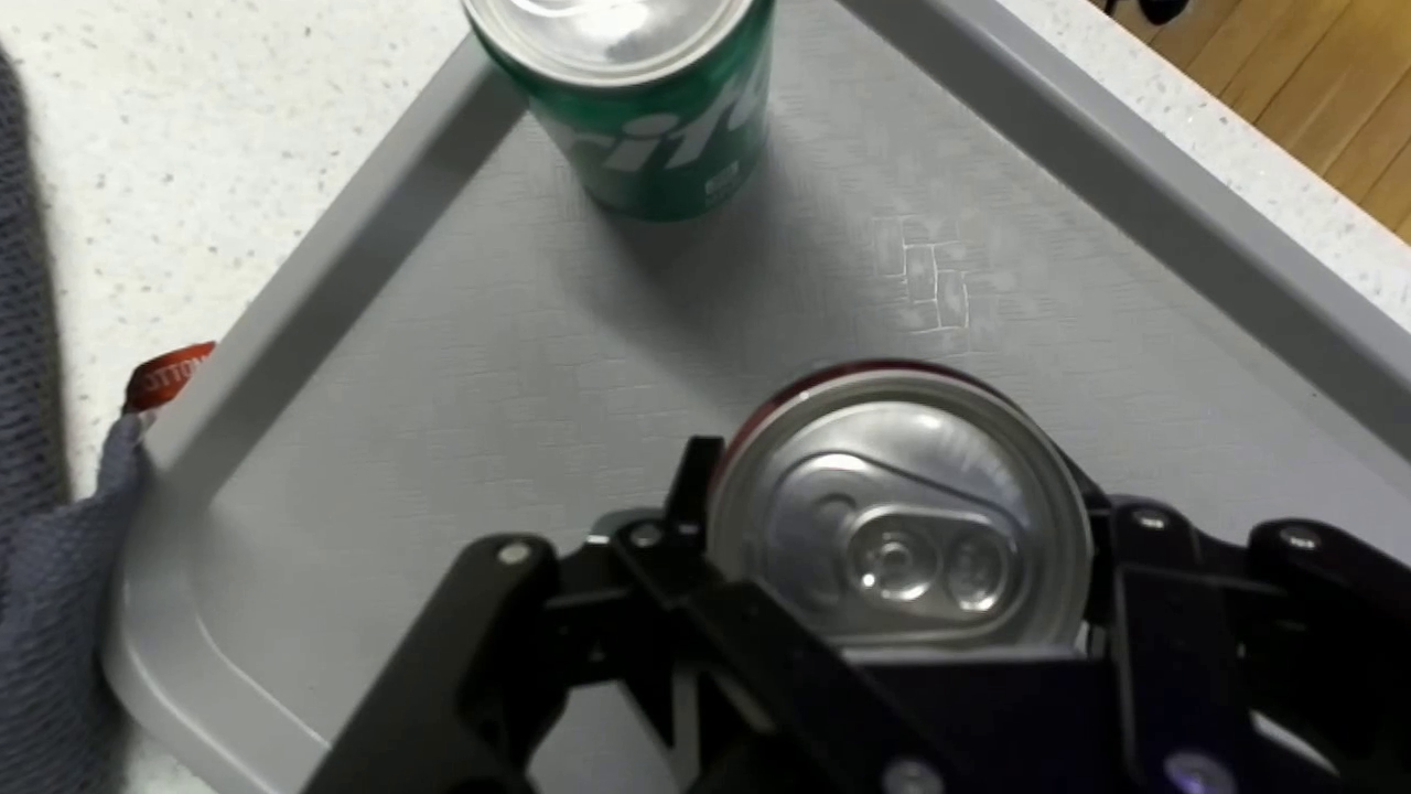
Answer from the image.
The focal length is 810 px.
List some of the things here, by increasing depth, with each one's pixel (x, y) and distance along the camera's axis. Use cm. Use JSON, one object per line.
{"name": "green soda can", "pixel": [657, 107], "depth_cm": 14.3}
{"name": "gray cloth towel", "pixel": [60, 723], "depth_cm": 21.3}
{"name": "gray plastic tray", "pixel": [464, 346], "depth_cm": 23.7}

